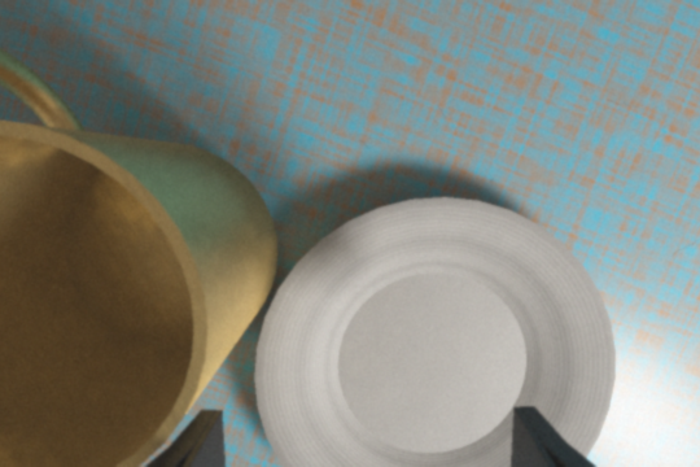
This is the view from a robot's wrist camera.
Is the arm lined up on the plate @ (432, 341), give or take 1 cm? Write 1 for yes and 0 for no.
0
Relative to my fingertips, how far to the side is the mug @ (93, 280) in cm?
11.0 cm left.
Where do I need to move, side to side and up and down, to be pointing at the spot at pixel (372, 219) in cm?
Move 0.2 cm right and 5.5 cm up to align with the spot at pixel (372, 219).
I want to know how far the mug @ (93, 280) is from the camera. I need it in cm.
I'd say 18.6 cm.
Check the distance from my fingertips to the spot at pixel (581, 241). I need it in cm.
12.3 cm from the fingertips.
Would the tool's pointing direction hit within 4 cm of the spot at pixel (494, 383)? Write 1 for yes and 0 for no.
0
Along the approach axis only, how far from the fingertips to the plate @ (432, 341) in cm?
About 6.6 cm along the axis.
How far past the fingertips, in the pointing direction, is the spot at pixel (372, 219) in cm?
Still 5.4 cm.
